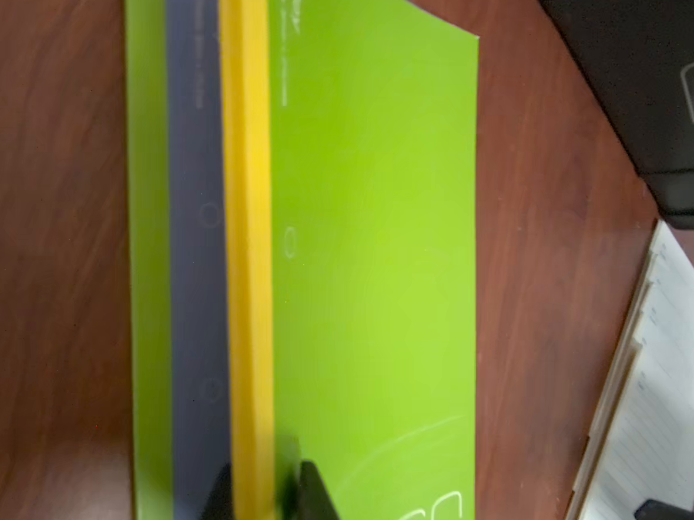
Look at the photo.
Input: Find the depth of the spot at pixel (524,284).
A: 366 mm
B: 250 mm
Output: B
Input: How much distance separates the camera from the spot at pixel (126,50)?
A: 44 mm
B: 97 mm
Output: B
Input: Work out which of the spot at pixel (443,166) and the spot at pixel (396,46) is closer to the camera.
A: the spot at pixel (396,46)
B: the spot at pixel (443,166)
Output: A
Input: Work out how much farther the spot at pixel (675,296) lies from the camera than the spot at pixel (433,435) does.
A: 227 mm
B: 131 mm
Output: A
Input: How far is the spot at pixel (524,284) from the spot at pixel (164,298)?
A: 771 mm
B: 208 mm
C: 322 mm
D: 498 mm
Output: B
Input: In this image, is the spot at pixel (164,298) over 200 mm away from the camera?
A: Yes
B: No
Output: B
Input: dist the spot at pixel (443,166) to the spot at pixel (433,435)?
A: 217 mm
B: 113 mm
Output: B
